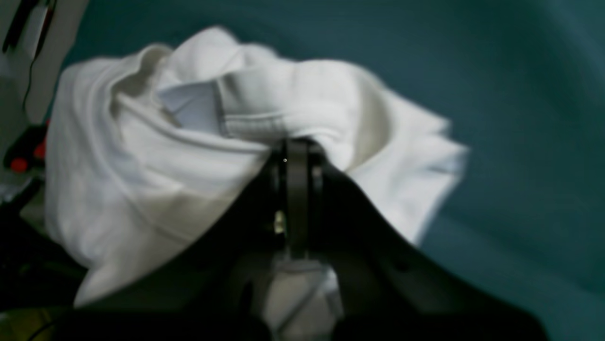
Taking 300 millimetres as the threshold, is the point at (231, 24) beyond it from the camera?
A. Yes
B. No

B

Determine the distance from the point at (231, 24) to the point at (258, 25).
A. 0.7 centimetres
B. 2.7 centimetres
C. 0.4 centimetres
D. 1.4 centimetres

B

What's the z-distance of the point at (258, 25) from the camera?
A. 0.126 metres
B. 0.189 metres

B

